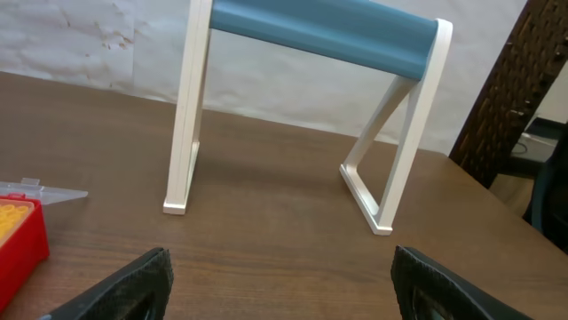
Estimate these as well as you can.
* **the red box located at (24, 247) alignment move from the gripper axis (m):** left by 0.207; down by 0.095
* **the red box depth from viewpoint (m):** 0.230
